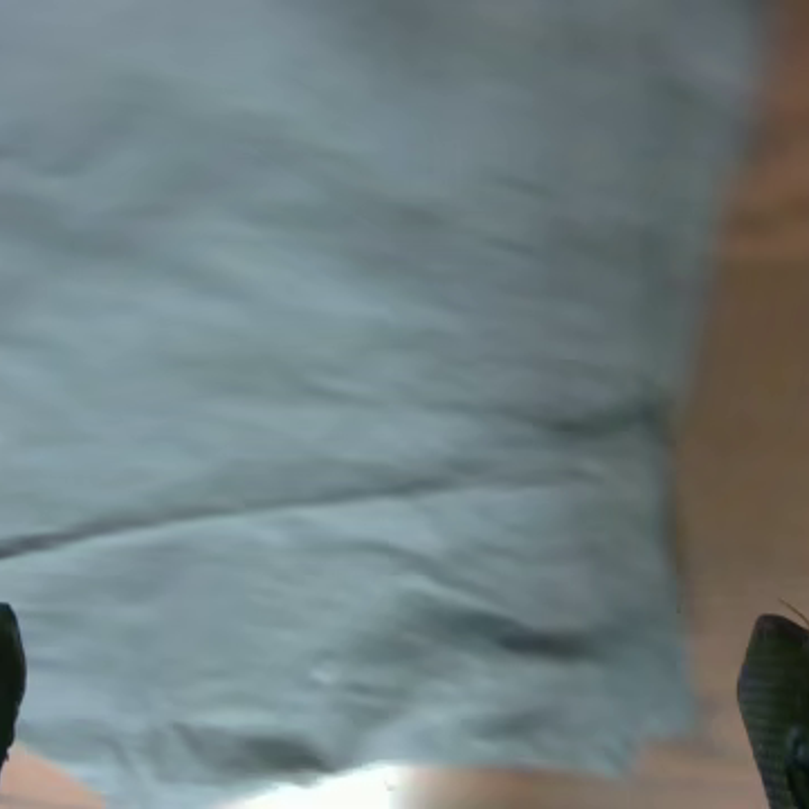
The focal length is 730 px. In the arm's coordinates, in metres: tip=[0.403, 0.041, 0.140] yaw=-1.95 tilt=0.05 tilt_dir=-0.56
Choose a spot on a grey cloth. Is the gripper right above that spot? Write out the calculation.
Grey cloth: at (187, 293)
Spot straight below the gripper: (381, 334)
Gap right in the image ≈ -0.061 m
Gap up in the image ≈ 0.013 m
Image right, in the arm's axes = (cos(yaw), sin(yaw)) = (cos(-1.95), sin(-1.95)) = (-0.370, -0.929)
Image up, in the arm's axes = (-sin(yaw), cos(yaw)) = (0.929, -0.370)
Move = gap right · image right + gap up · image up = -0.061 · (-0.370, -0.929) + 0.013 · (0.929, -0.370) = (0.035, 0.052) m
Goal = tip + move = (0.403, 0.041) + (0.035, 0.052) = (0.438, 0.093) m
Length of the move = √(0.035² + 0.052²) = 0.063 m
Lined up (within 0.02 m)? 0.063 ≥ 0.02, so no
